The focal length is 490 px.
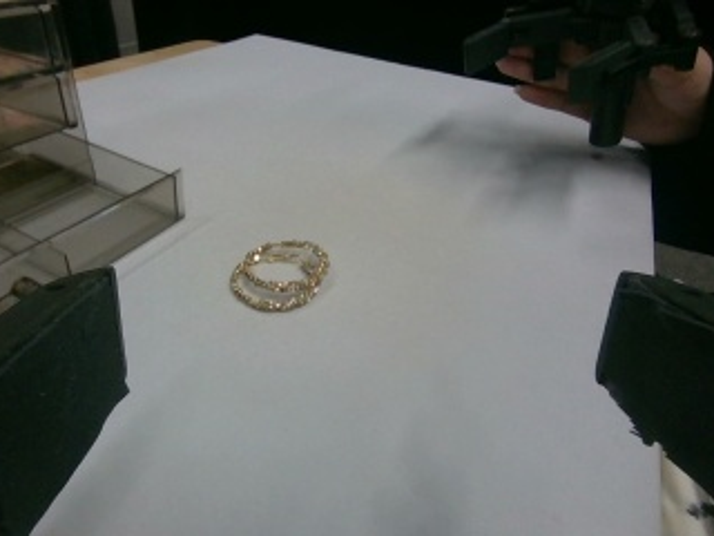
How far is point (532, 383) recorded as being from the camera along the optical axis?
210mm

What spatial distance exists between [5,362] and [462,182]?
33.5 centimetres

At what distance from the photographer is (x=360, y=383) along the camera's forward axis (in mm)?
196

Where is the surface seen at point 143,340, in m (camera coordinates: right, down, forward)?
(-0.090, 0.031, 0.197)

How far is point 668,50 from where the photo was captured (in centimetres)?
29.9

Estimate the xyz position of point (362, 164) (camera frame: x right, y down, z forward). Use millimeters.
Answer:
(3, -78, 366)

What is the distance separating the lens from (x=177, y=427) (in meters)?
0.167

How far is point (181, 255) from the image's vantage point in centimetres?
24.7

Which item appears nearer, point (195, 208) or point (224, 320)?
point (224, 320)

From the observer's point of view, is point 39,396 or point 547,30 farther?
point 547,30

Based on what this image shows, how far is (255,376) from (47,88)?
20.0cm

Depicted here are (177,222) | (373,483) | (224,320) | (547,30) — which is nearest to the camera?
(373,483)

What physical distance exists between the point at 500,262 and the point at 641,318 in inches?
7.93

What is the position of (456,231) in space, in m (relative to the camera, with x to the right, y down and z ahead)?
(0.060, -0.023, 0.303)

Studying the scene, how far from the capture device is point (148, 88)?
0.452m

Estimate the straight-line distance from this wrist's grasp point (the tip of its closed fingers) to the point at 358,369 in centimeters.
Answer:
9.4

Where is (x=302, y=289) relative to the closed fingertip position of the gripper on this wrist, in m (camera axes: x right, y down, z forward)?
(-0.027, 0.003, 0.124)

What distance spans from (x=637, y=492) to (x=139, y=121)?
39.9 centimetres

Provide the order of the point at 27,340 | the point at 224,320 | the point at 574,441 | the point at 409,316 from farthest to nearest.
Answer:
the point at 409,316 > the point at 224,320 > the point at 574,441 > the point at 27,340

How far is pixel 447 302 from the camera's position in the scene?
0.803ft

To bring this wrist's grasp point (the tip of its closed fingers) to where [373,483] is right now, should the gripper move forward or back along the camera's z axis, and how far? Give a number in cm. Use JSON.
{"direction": "forward", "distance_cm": 4.8}

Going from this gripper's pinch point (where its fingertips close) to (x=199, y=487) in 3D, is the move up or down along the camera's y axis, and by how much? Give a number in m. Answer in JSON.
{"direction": "down", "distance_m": 0.063}

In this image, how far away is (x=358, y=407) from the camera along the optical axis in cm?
18.6

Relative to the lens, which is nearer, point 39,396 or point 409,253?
point 39,396

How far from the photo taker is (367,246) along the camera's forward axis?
27.6 centimetres

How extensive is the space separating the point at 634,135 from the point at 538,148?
70mm

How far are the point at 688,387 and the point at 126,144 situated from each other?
14.51 inches
